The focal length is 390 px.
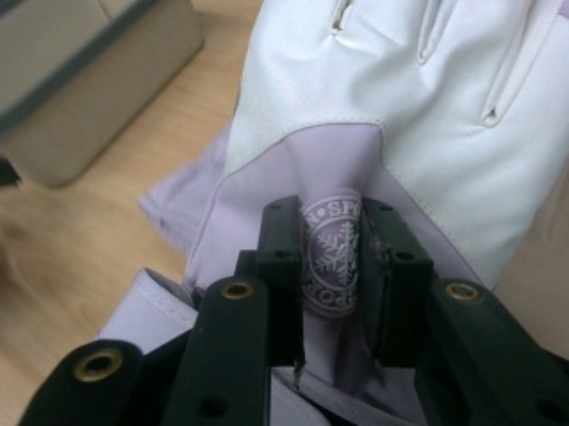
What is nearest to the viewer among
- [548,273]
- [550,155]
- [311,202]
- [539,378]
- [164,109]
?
[539,378]

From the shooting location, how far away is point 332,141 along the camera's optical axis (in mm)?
111

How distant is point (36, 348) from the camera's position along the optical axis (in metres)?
0.271

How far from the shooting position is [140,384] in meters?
0.056

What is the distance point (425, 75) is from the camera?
124mm

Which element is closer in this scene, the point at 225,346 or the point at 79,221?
the point at 225,346

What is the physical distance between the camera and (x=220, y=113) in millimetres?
377

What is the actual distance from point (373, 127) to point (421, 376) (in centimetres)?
6.7

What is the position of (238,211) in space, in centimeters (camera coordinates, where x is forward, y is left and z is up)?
(16.1, 1.9, 0.1)

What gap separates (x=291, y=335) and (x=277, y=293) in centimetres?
1.0

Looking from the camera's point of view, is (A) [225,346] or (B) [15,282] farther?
(B) [15,282]

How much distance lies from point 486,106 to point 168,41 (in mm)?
358

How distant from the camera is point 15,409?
0.818 feet

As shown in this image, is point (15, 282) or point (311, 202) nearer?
point (311, 202)

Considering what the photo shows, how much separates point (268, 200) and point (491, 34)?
91mm

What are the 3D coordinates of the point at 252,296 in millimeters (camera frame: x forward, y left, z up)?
(70, 6, -15)

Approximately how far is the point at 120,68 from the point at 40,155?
10.7 centimetres

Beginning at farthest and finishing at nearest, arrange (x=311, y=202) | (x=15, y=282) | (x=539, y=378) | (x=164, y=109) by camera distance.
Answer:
(x=164, y=109) → (x=15, y=282) → (x=311, y=202) → (x=539, y=378)

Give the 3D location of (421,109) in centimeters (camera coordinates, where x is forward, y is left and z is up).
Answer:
(12.4, -4.4, 3.3)

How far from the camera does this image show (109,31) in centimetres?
33.6

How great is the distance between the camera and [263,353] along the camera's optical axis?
0.183 feet

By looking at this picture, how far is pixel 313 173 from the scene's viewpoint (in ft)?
0.373

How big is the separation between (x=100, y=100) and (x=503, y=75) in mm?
336
